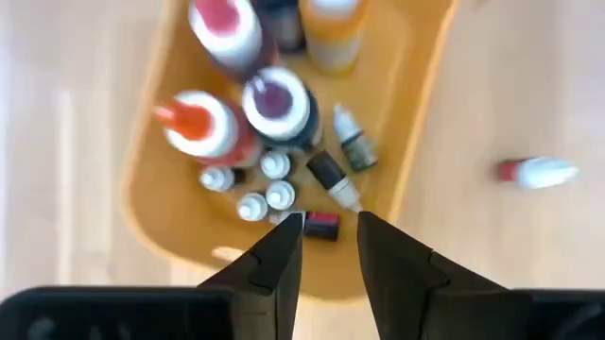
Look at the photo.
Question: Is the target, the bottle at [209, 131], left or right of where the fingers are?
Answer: Left

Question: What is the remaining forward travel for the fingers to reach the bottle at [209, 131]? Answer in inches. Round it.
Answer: Roughly 1 inch

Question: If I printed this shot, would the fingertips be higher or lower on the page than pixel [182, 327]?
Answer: Higher

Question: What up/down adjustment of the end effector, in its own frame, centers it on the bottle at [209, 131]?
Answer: 1.1 inches up

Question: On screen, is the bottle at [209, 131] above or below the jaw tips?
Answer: Above

